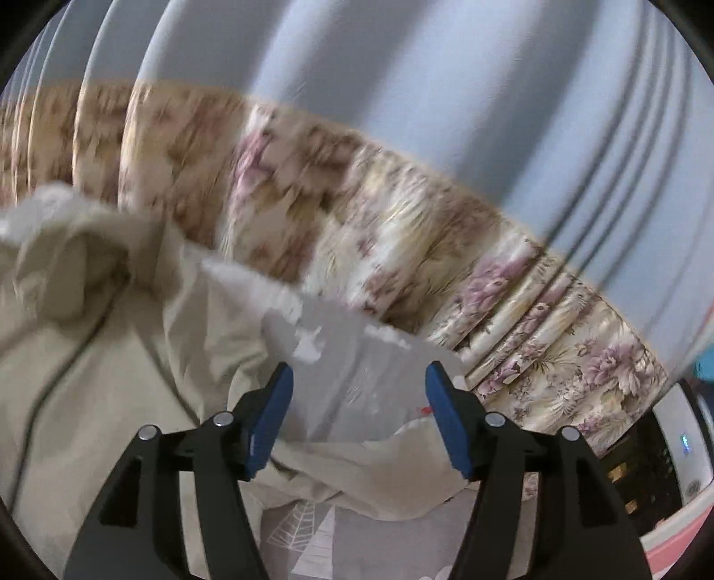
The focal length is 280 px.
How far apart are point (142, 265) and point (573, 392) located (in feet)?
2.543

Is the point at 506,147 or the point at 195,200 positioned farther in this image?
the point at 195,200

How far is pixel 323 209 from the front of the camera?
1.521 feet

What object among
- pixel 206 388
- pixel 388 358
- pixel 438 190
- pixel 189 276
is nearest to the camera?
pixel 206 388

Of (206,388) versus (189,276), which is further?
(189,276)

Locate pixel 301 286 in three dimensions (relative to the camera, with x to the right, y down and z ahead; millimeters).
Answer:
(-115, -14, 549)

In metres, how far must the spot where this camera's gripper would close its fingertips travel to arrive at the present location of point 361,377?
0.222

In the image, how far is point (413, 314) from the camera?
1.902ft

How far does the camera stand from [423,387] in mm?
369

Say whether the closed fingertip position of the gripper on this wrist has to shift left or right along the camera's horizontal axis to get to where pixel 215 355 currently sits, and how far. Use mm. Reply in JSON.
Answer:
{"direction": "left", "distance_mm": 140}

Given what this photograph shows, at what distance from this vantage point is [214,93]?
32.1cm

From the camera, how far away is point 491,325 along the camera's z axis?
17.83 inches

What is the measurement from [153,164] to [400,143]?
16.09 inches

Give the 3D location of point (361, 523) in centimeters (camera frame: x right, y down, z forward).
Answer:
(0.3, 21.9, 19.3)

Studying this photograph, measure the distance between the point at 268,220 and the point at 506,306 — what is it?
0.428 meters

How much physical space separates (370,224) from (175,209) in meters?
0.376

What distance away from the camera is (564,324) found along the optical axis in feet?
1.392

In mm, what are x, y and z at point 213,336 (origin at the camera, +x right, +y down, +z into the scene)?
(-145, 44, 246)

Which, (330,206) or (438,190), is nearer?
(438,190)

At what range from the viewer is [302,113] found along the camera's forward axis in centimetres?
32.3

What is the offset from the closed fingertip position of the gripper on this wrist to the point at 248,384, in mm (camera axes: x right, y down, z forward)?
(-101, 46, 97)

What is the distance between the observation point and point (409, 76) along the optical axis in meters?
0.295

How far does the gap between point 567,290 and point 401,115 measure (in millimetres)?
416

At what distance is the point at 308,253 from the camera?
0.515m

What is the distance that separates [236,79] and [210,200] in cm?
24.8

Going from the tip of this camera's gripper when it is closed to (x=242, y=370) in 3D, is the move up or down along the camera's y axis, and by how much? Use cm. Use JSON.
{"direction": "down", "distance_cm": 3.7}

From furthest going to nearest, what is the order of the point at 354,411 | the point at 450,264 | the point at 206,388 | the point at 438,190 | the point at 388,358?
the point at 450,264 > the point at 388,358 > the point at 438,190 > the point at 354,411 > the point at 206,388
